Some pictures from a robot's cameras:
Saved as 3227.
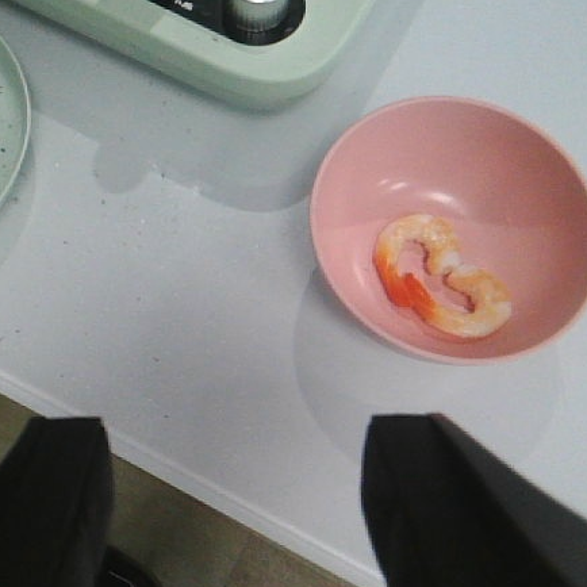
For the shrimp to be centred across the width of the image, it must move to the left.
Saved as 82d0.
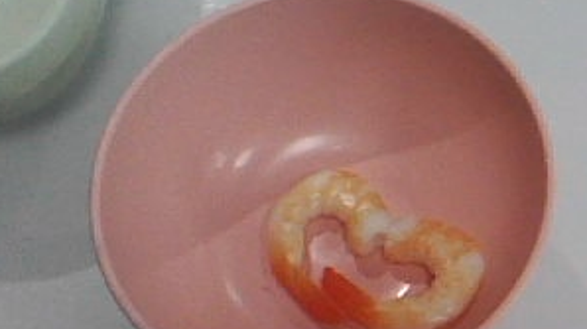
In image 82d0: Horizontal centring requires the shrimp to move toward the left.
